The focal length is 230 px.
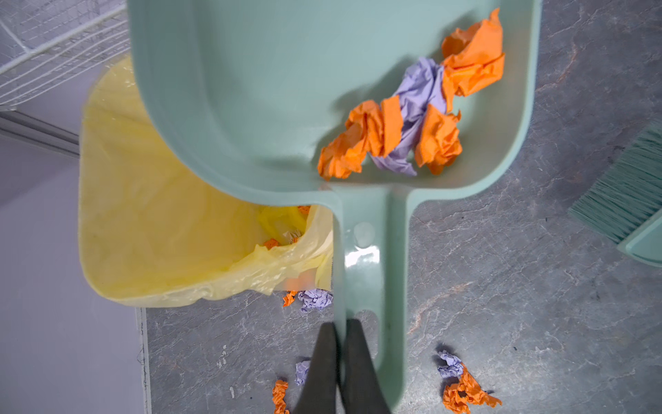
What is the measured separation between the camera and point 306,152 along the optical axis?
109 millimetres

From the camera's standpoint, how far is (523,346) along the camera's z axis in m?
0.334

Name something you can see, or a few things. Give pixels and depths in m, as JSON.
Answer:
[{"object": "mint-green dustpan", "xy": [268, 90], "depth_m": 0.100}]

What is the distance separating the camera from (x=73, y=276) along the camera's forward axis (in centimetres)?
42.0

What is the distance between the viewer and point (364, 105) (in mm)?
106

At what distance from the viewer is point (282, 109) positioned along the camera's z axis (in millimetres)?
104

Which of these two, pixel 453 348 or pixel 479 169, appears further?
pixel 453 348

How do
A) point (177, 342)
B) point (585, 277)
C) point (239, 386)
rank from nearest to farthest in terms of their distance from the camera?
point (585, 277)
point (239, 386)
point (177, 342)

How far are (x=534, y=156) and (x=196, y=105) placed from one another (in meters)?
0.475

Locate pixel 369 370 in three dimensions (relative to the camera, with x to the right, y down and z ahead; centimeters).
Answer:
(1.0, 4.6, 6.9)

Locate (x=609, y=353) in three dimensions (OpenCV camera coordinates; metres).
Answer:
(0.372, 0.189, 0.315)

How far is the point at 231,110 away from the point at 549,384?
488mm

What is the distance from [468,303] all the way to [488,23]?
0.361 meters

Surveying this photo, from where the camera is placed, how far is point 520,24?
3.81 inches

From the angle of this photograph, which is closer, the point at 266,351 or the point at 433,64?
the point at 433,64

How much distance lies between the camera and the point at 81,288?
42.6cm

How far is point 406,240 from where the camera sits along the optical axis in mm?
85

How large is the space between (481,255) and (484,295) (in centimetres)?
5.6
